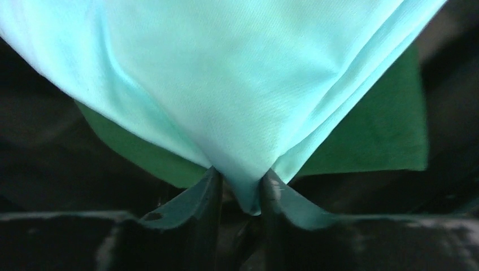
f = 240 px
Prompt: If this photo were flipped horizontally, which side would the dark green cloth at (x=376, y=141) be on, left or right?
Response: left

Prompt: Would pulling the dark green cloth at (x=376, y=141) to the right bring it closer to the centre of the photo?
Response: no

